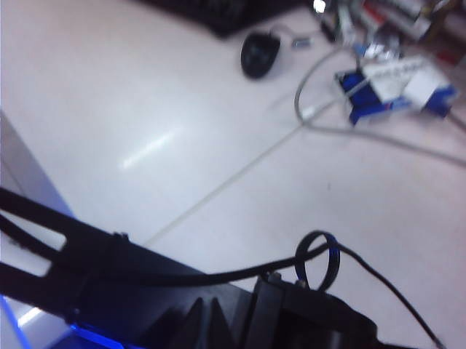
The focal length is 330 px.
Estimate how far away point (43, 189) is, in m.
0.454
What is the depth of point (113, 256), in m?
0.135
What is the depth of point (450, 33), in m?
0.586
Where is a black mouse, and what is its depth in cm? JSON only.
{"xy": [261, 46], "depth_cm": 56.4}
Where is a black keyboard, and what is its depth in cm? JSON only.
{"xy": [226, 16], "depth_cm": 59.5}
